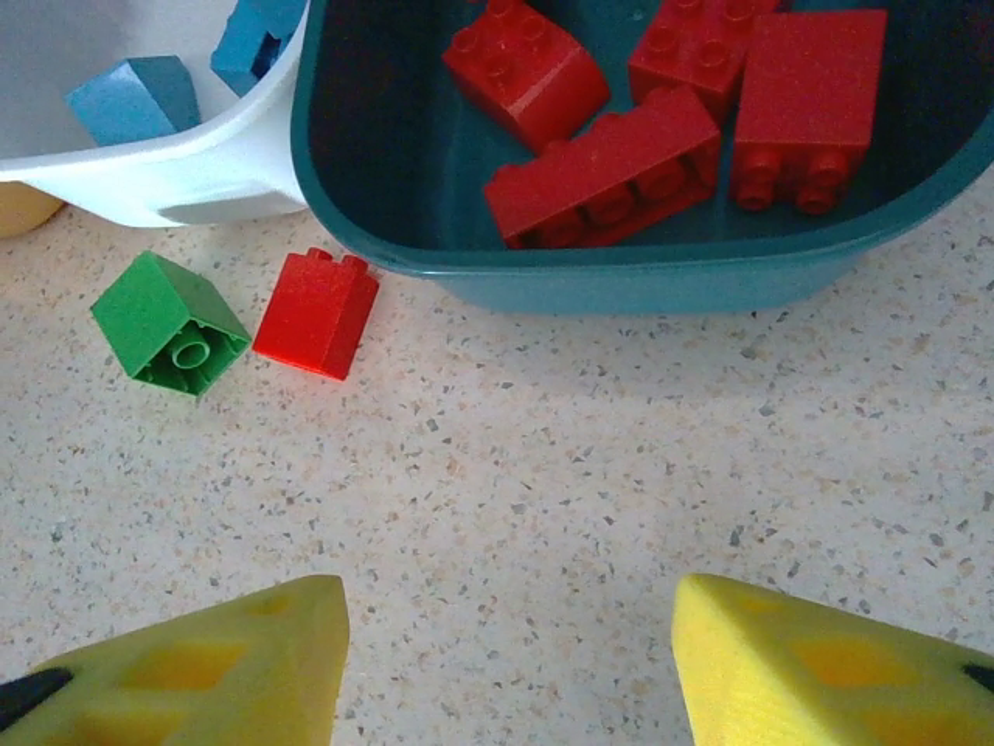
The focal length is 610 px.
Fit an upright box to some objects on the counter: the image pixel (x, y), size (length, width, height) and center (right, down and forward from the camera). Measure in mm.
- green toy brick: [166, 325]; [36, 36, 32]; [-119, -18, 226] mm

